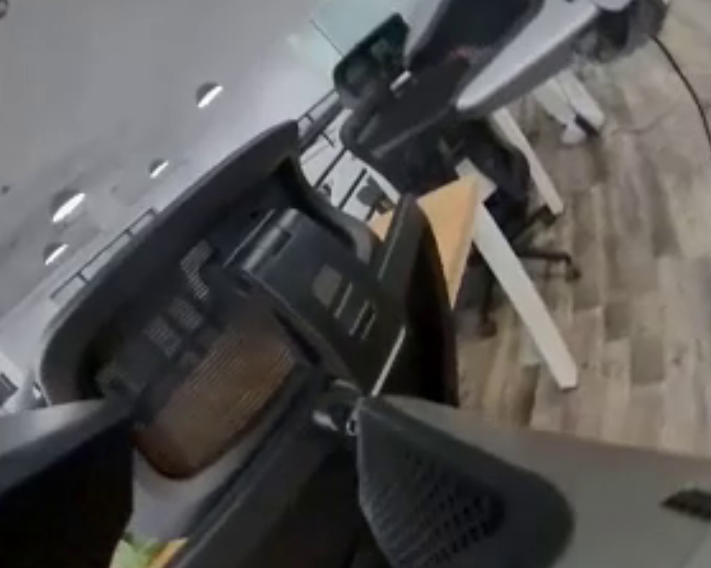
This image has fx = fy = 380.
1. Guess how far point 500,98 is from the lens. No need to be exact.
It's roughly 0.21 m from the lens.
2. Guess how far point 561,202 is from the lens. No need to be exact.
It's roughly 1.82 m from the lens.
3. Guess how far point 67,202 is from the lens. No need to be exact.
It's roughly 3.49 m from the lens.
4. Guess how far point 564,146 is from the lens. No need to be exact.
It's roughly 2.15 m from the lens.
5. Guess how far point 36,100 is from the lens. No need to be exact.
It's roughly 2.66 m from the lens.
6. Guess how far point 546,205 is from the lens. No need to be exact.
It's roughly 1.82 m from the lens.
